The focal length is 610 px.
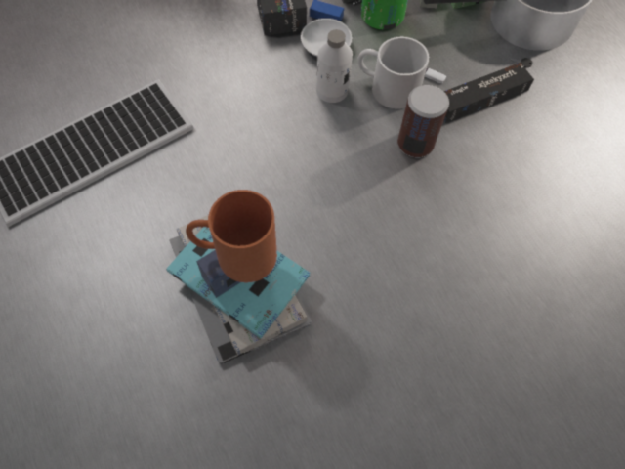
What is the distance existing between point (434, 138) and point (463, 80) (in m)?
0.198

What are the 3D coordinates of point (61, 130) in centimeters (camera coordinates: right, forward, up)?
(-45.0, 106.7, 18.6)

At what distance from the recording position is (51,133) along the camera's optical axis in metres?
1.068

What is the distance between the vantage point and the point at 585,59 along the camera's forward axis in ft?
3.904

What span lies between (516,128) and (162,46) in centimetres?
69.1

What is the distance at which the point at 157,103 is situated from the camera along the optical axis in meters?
1.099

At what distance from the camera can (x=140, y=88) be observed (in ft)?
3.725

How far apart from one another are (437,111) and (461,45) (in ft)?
0.992

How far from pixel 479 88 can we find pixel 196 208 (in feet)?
1.814

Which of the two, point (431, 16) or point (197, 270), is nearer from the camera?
point (197, 270)

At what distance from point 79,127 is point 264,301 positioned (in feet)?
1.584

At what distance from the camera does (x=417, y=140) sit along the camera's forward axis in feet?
3.374

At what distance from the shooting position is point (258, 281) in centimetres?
91.6

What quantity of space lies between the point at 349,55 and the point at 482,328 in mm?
507

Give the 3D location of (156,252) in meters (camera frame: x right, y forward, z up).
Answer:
(-0.255, 0.983, -0.030)

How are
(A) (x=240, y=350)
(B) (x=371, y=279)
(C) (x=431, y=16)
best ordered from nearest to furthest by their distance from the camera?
(A) (x=240, y=350) < (B) (x=371, y=279) < (C) (x=431, y=16)

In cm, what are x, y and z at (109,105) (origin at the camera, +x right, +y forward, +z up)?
(-37.2, 109.9, 23.7)

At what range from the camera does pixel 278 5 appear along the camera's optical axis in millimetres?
1160

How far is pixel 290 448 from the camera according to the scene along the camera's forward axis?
2.796 ft

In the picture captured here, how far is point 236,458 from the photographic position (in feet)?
2.770

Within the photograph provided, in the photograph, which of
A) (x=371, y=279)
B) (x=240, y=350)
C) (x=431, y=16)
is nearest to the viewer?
(x=240, y=350)
